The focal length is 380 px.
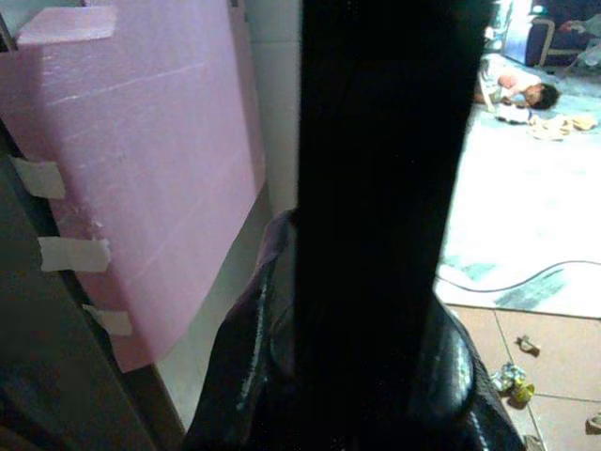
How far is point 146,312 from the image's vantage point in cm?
39.8

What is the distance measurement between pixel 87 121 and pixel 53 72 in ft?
0.143

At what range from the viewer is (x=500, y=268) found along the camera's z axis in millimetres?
1244

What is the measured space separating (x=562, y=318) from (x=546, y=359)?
170mm

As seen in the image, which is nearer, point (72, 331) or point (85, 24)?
point (85, 24)

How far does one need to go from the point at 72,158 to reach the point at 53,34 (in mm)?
89

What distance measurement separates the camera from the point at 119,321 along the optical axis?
38.3 centimetres

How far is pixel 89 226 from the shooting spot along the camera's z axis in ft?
1.058

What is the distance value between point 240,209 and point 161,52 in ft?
1.023

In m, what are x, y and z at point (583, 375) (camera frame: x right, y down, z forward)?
(0.669, 0.367, 0.914)

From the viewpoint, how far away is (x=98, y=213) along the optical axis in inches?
12.87

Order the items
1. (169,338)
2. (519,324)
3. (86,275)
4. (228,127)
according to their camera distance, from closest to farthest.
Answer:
(86,275)
(169,338)
(228,127)
(519,324)

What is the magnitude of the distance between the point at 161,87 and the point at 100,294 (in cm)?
22.8

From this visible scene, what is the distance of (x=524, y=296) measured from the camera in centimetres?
113.6

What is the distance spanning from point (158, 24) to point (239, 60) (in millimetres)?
276

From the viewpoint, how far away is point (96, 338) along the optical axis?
410 mm

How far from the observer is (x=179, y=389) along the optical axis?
505mm

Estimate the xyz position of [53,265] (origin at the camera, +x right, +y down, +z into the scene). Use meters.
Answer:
(-0.221, 0.039, 0.341)

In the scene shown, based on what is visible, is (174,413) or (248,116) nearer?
(174,413)

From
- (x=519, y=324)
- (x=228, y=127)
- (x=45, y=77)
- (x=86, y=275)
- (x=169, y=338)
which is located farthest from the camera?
(x=519, y=324)

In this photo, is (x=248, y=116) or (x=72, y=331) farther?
(x=248, y=116)

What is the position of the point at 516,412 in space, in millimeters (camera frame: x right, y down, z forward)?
(476, 425, 853)

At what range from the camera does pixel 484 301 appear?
1.130 m
